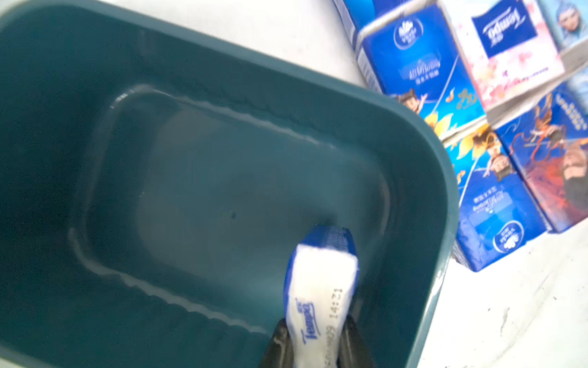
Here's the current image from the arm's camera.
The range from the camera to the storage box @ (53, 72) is 6in.
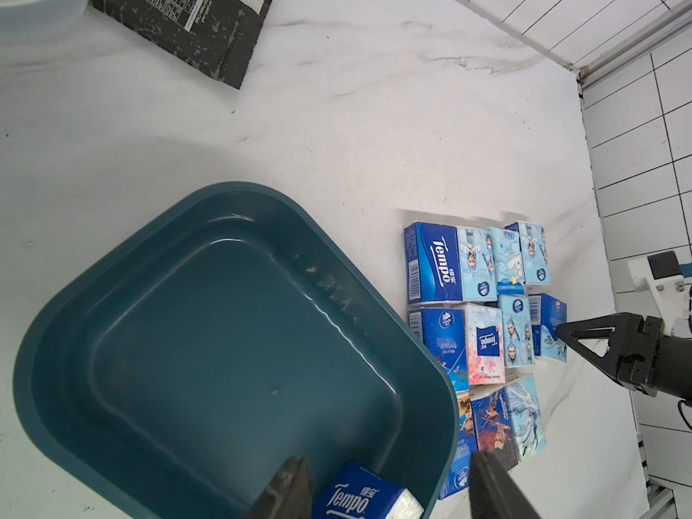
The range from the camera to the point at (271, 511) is 3in.
